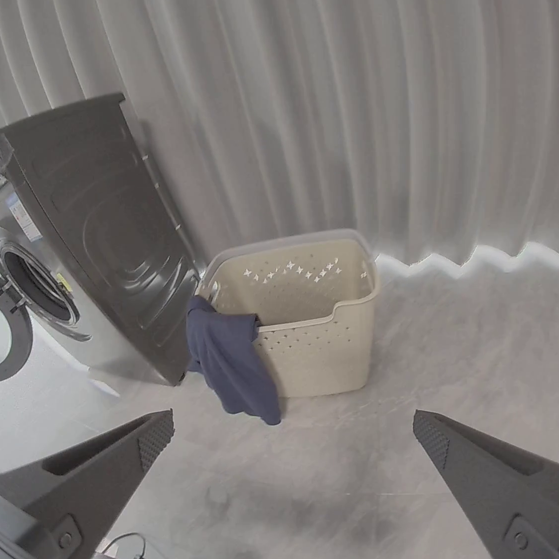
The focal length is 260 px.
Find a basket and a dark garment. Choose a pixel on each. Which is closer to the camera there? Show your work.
Basket: pixel (310, 287), depth ≈ 72.2 cm
Dark garment: pixel (224, 356), depth ≈ 47.4 cm
Comparison: 47.4 < 72.2
Closer: dark garment
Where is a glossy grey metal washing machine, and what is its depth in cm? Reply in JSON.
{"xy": [72, 224], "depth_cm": 46.3}
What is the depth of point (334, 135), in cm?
70.6
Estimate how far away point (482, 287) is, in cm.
79.4
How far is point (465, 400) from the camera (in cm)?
54.1
